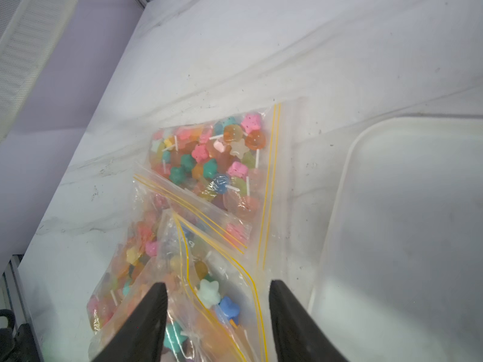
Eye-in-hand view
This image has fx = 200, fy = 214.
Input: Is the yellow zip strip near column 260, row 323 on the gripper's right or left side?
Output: right
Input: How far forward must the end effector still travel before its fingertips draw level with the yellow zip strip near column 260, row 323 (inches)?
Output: 1.7 inches
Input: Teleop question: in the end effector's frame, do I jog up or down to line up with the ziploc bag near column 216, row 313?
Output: down
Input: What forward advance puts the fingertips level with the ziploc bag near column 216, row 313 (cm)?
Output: 4.9 centimeters
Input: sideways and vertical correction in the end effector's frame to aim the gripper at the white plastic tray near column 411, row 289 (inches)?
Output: right: 5.1 inches; down: 1.4 inches
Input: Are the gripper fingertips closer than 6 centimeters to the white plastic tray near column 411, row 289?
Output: no
